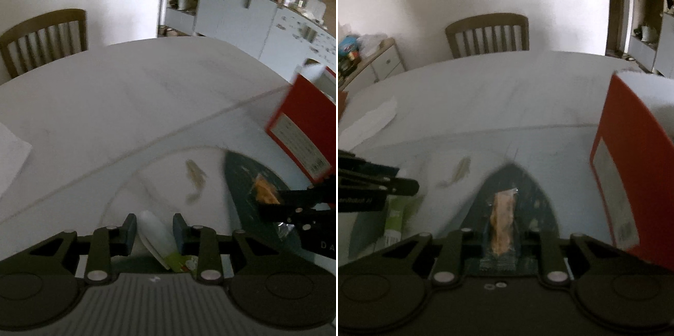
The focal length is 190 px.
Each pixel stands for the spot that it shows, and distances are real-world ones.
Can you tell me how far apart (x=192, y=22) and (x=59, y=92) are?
261.7 cm

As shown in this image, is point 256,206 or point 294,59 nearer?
point 256,206

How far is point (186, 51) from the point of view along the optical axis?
38.0cm

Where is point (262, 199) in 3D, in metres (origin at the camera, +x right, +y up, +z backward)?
(0.101, -0.032, -0.188)

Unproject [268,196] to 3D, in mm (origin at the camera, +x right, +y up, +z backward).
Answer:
(106, -29, -182)

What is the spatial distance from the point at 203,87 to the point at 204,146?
0.435 feet

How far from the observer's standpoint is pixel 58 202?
6.53 inches

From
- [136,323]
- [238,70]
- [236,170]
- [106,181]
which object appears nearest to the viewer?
[136,323]

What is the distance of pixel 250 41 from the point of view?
64.04 inches

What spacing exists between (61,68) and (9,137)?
179 millimetres

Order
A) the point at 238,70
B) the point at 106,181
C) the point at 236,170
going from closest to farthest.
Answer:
1. the point at 106,181
2. the point at 236,170
3. the point at 238,70

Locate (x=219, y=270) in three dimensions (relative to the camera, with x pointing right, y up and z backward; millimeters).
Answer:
(19, -36, -61)

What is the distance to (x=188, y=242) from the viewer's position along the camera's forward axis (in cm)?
9.8

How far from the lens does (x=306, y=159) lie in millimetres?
223

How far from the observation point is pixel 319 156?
0.202 meters

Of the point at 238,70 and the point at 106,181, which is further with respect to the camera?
the point at 238,70

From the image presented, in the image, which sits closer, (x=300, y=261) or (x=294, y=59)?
(x=300, y=261)

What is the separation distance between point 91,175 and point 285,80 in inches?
20.26

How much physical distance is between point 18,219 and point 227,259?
0.683 feet

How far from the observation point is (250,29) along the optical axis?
1531 millimetres

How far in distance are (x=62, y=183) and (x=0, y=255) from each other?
10.7cm

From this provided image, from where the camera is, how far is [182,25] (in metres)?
2.199

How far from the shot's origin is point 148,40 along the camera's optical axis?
392 millimetres
